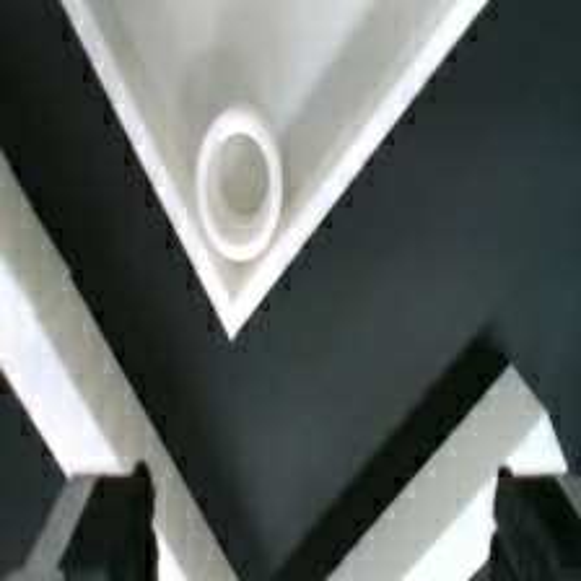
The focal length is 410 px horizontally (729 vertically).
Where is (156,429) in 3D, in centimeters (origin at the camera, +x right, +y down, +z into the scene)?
(-6.8, 4.0, 20.4)

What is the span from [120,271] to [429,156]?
5.69 inches

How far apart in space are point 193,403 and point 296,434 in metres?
0.052

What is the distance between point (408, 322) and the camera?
0.200m

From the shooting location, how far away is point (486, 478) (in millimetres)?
188

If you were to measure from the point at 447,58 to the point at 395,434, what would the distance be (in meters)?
0.104

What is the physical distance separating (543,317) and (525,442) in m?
0.040

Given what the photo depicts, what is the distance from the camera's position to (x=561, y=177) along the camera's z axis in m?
0.192

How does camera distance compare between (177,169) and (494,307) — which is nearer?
(177,169)

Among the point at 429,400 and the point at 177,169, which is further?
the point at 429,400

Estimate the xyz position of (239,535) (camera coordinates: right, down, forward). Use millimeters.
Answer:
(-29, 74, 215)

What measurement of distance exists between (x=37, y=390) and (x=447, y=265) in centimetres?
18.2

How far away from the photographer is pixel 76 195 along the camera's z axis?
183mm

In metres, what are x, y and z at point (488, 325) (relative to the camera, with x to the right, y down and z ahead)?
(0.095, 0.011, 0.202)

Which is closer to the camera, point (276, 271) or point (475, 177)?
point (276, 271)

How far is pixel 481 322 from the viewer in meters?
0.201

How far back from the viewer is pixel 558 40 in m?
0.181

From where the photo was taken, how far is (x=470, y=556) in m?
0.193

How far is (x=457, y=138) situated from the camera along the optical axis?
0.186 metres

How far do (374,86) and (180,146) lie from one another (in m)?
0.087

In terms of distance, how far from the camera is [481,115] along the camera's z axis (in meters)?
0.185
